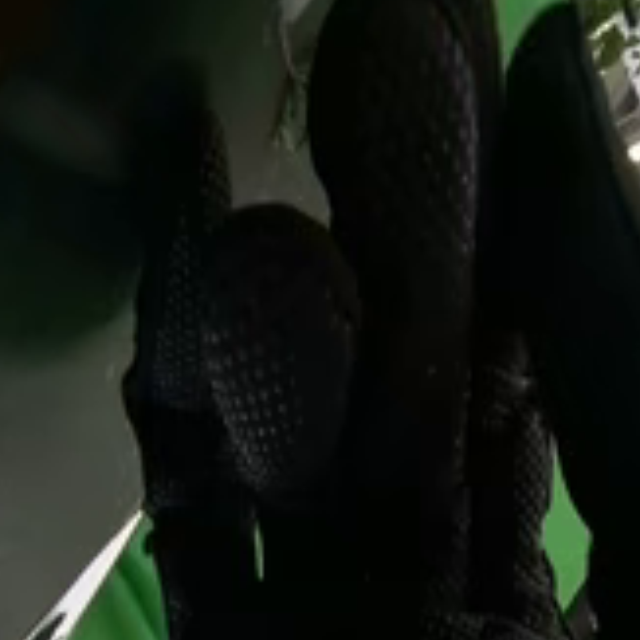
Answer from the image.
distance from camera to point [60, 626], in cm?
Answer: about 31.5 cm
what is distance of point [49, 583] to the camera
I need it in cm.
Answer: about 23.0 cm
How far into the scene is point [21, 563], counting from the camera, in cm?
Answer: about 18.2 cm
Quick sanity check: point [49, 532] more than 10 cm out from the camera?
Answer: yep
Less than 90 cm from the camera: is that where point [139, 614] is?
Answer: nope
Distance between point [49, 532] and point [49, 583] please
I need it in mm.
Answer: about 49 mm
